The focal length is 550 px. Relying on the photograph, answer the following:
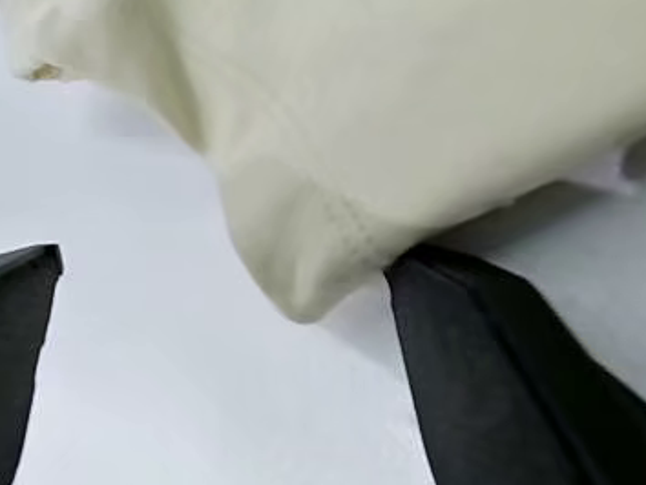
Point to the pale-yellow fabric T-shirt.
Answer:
(407, 4)

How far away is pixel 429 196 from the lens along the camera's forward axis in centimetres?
8.5

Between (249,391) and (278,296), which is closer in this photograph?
(278,296)

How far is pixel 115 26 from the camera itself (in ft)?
0.365

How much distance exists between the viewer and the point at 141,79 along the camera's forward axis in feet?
0.363

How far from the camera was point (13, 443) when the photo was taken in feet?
0.254

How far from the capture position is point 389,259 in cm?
8.9

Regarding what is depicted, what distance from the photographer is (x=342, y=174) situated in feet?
0.296

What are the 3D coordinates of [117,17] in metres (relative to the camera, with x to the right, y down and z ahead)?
(-0.043, -0.047, 0.111)

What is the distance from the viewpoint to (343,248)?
91mm

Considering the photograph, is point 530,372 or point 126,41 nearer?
point 530,372

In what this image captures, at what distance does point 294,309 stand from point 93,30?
0.073 m

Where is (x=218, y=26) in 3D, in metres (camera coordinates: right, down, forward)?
(-0.021, -0.042, 0.106)

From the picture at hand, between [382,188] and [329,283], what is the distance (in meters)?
0.018

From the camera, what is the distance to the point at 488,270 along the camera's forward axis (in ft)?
0.243

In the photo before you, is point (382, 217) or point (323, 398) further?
point (323, 398)

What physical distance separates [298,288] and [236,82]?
4.1 cm
